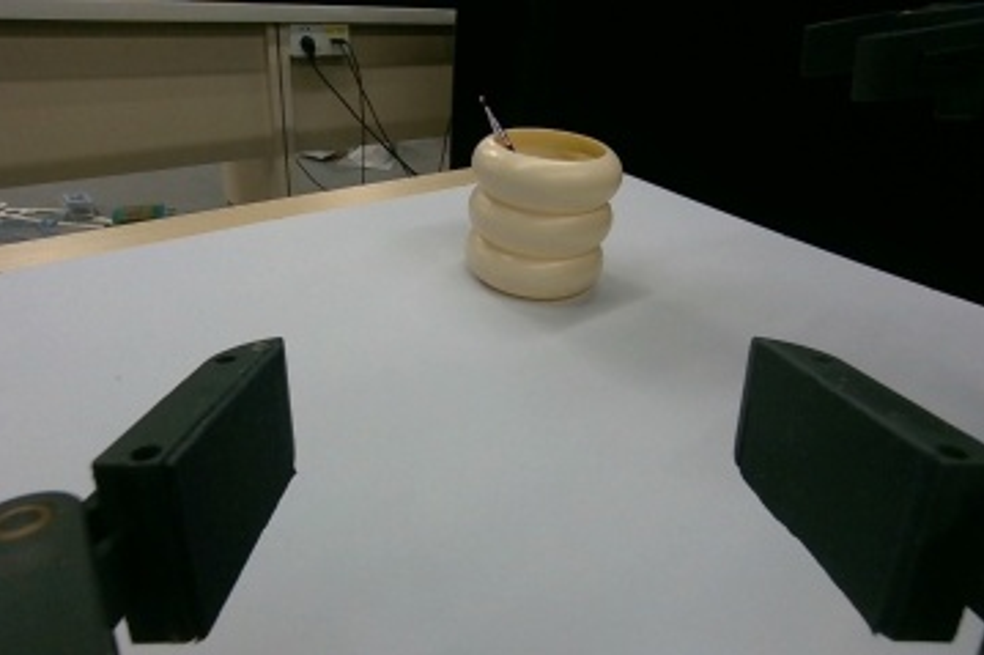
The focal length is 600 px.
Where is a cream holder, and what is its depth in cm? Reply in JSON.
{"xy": [552, 182], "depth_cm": 37.1}
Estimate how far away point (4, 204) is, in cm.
196.9
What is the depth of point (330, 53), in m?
1.621
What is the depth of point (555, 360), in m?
0.365
